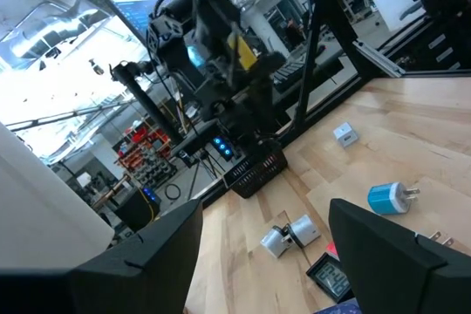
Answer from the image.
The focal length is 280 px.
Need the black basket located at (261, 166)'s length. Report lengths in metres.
Tip to tip, the black basket located at (261, 166) measures about 0.135 m.
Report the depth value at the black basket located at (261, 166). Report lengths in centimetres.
The black basket located at (261, 166) has a depth from the camera of 61.6 cm.
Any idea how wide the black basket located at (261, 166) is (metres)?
Edge to edge, the black basket located at (261, 166) spans 0.075 m.
